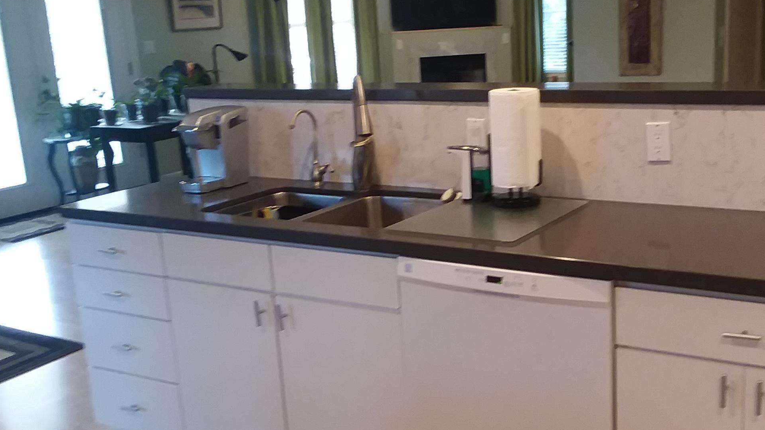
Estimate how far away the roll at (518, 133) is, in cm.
263.7
